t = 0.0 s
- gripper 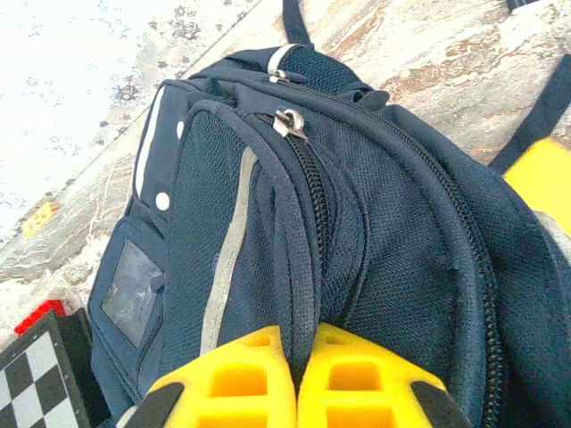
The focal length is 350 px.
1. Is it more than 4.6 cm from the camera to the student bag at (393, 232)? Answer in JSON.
{"answer": true}
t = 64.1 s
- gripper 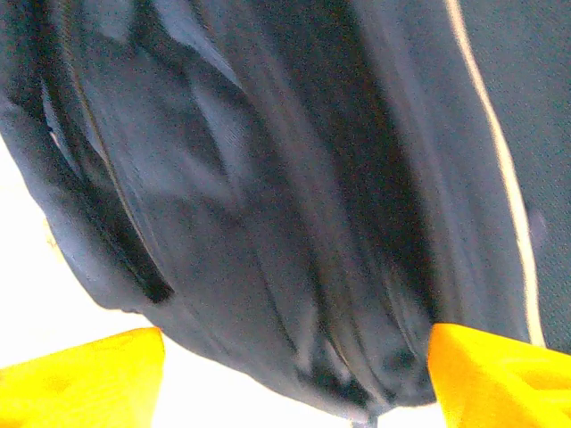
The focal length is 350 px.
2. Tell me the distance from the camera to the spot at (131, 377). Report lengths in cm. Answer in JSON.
{"answer_cm": 7.7}
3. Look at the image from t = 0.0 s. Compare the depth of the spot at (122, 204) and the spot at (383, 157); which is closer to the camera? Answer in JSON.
{"answer": "spot at (383, 157)"}
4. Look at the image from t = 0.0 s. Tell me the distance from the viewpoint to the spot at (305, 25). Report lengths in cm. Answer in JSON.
{"answer_cm": 40.9}
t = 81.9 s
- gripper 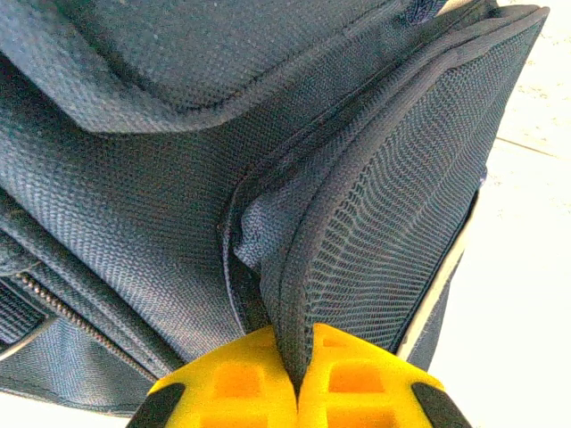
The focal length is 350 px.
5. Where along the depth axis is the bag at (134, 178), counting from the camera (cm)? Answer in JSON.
{"answer_cm": 7.7}
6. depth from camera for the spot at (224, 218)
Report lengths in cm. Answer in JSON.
{"answer_cm": 9.6}
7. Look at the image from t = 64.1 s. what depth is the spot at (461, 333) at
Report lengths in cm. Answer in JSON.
{"answer_cm": 8.1}
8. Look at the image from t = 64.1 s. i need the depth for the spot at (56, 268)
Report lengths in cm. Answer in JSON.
{"answer_cm": 18.5}
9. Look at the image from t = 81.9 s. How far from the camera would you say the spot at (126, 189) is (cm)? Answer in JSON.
{"answer_cm": 7.6}
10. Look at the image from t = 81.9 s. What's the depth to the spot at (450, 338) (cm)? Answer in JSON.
{"answer_cm": 60.3}
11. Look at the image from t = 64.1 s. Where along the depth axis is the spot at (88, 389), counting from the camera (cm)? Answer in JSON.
{"answer_cm": 6.2}
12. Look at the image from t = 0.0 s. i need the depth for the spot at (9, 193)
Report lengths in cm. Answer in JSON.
{"answer_cm": 48.1}
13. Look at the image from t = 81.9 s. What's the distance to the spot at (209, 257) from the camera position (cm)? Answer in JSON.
{"answer_cm": 9.4}
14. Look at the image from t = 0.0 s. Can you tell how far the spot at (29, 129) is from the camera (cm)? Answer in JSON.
{"answer_cm": 42.6}
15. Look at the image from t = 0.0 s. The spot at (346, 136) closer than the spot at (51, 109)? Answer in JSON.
{"answer": true}
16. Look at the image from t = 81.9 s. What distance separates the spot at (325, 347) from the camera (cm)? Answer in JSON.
{"answer_cm": 7.7}
